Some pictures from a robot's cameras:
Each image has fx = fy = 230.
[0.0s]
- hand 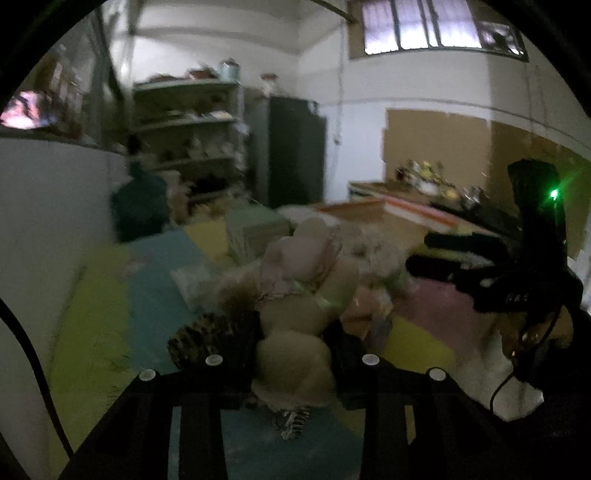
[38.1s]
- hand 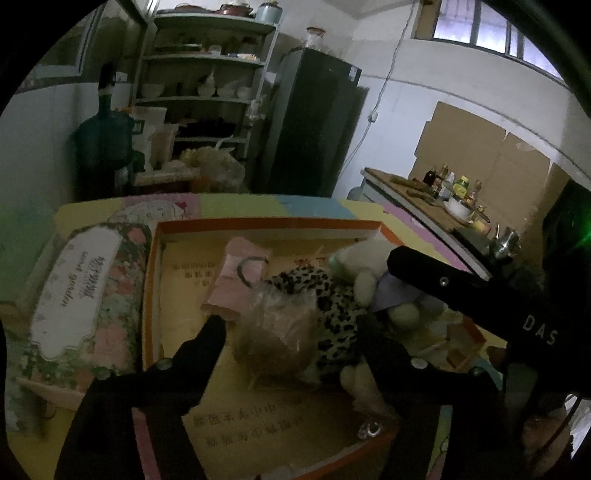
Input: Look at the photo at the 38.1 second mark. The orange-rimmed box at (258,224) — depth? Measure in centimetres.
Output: 24.0
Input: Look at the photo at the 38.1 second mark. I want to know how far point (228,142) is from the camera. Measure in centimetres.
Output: 164.0
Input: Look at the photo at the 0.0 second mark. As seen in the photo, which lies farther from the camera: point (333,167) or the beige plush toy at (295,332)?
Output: point (333,167)
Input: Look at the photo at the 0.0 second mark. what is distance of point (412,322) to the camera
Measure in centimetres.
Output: 20.9
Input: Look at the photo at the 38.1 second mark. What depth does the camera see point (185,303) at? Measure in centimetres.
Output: 16.8
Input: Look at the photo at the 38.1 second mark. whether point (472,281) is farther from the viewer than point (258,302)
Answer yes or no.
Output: no
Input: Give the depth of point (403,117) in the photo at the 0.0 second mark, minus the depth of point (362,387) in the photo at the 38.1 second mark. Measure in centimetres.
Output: 127.8
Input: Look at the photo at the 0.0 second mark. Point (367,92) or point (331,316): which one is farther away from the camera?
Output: point (367,92)
